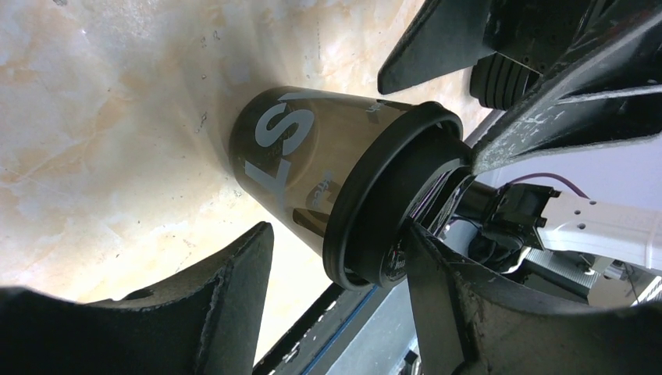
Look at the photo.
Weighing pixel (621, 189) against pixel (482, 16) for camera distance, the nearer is pixel (482, 16).
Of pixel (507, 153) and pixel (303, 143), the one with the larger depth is pixel (303, 143).
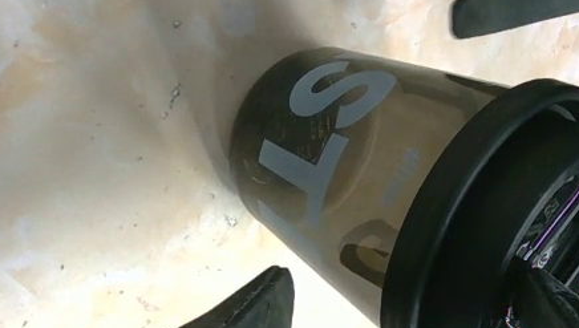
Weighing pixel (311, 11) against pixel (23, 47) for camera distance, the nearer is pixel (23, 47).
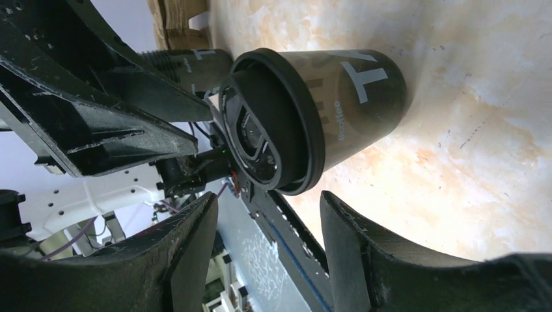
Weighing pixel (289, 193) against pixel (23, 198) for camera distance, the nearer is pixel (289, 193).
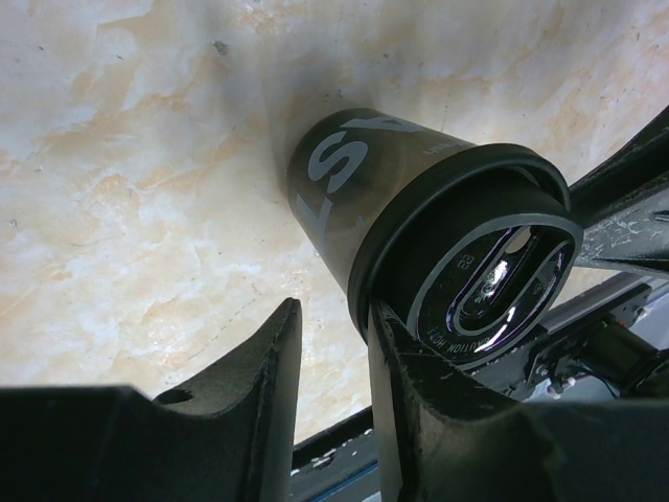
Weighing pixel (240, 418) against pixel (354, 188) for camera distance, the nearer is pixel (240, 418).
